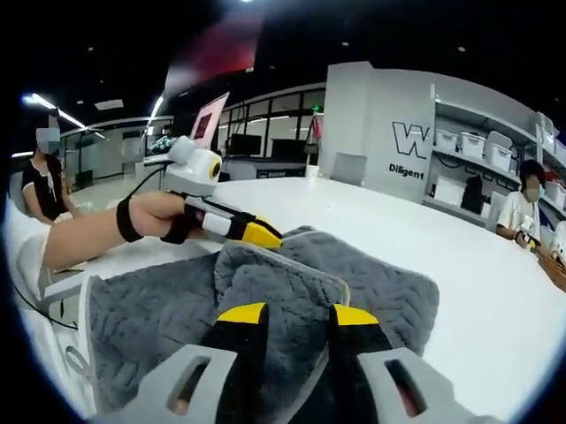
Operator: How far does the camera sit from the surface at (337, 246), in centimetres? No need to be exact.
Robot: 26 centimetres
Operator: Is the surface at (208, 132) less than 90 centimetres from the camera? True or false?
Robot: true
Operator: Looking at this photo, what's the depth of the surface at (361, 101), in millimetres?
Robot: 2145 millimetres
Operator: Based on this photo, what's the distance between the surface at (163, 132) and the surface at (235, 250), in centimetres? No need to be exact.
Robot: 720 centimetres
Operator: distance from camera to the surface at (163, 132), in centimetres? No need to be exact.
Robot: 486 centimetres
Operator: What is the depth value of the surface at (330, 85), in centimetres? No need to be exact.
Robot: 234 centimetres
